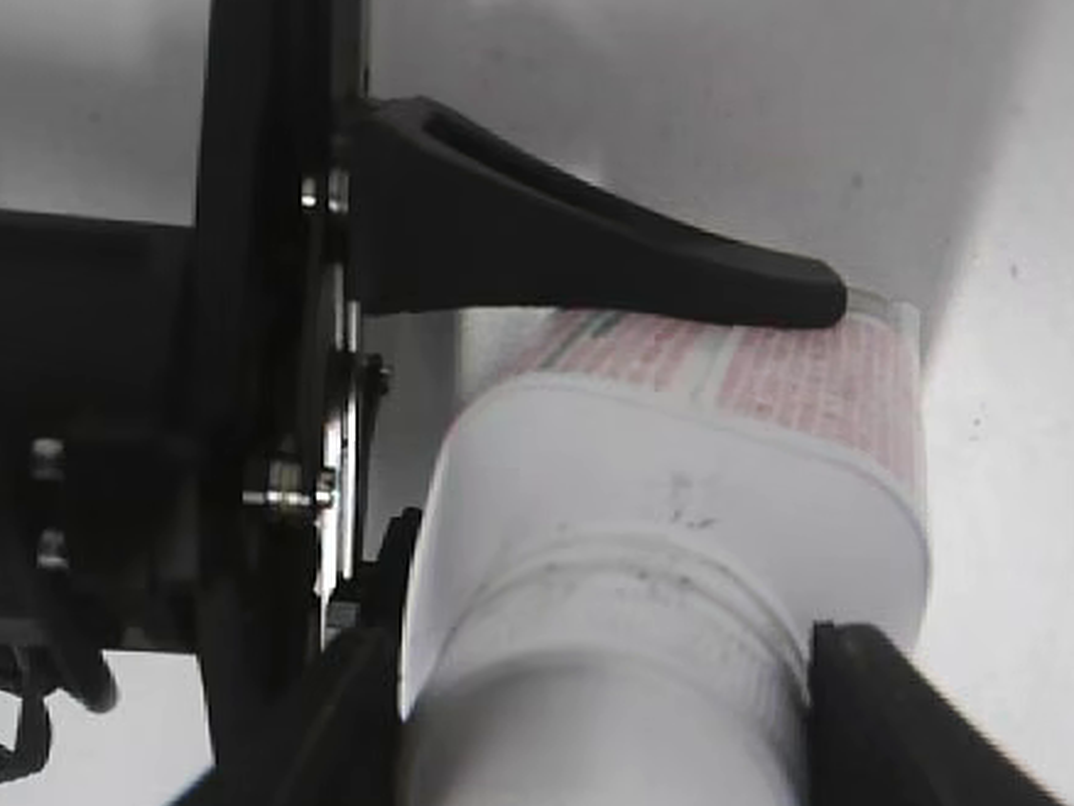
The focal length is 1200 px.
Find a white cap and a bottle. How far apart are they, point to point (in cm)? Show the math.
White cap: at (601, 780), depth ≈ 10.6 cm
Bottle: at (668, 496), depth ≈ 12.2 cm
Gap in the image plane ≈ 2.5 cm
Depth gap = 12.2 - 10.6 = 1.6 cm
Straight-line distance = √(gap in the image plane² + depth gap²) = √(2.5² + 1.6²) = 3.0 cm
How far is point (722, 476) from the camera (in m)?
0.123
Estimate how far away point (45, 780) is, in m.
0.296
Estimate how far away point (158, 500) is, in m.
0.141
